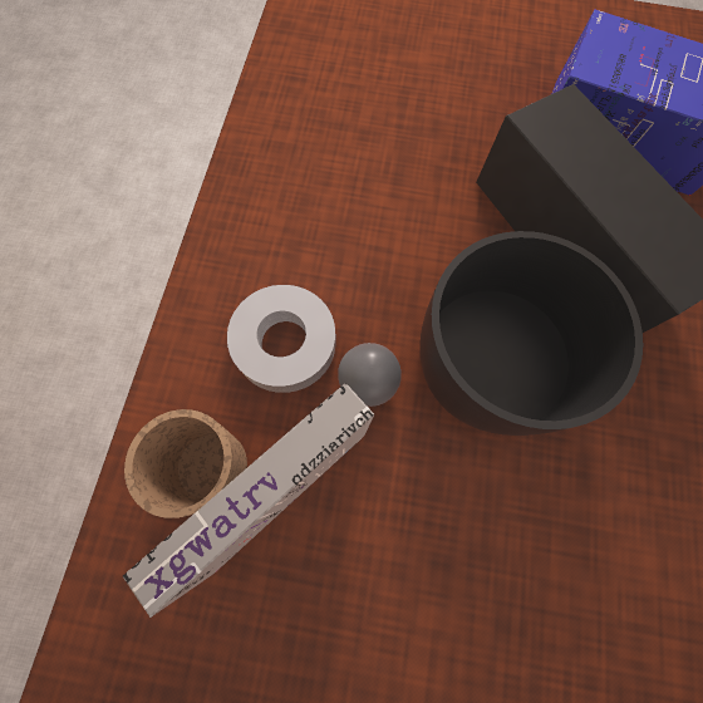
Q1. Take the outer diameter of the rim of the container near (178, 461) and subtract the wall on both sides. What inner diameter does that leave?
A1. ~45mm

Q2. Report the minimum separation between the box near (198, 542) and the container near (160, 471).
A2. ~4mm

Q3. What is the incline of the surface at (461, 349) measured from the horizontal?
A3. ~0°

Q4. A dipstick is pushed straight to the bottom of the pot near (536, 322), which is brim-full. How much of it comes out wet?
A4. ~60mm

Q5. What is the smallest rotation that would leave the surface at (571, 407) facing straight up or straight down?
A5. ~85°

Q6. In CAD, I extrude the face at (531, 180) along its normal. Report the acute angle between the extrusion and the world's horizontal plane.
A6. ~0°

